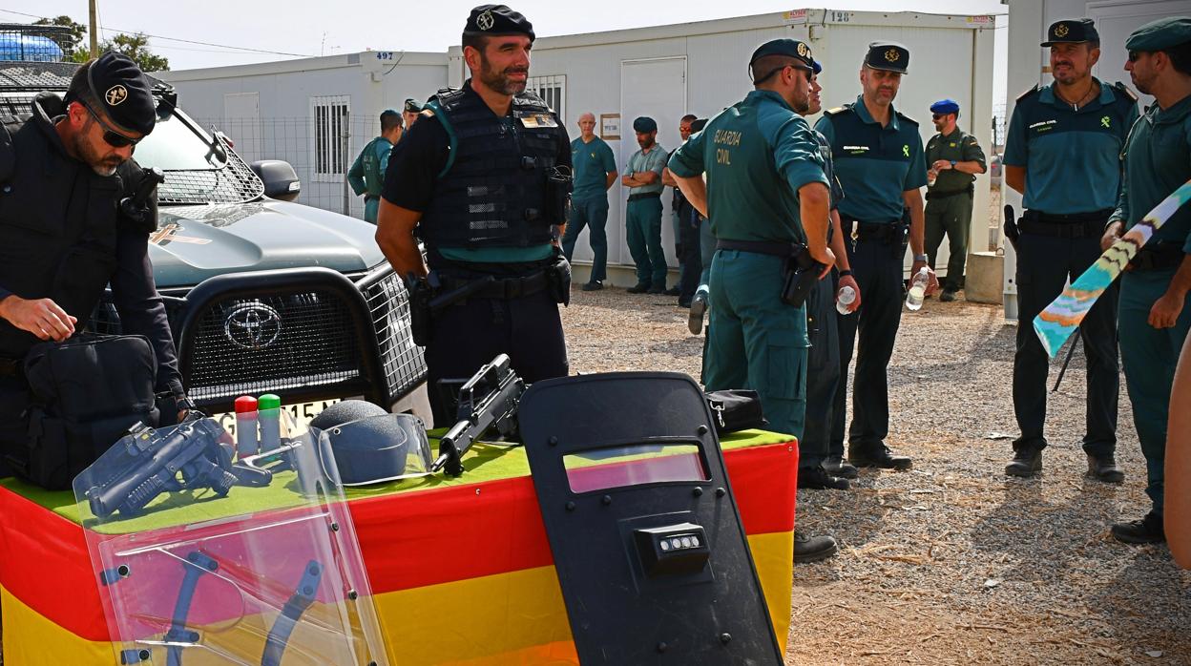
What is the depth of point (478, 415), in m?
3.381
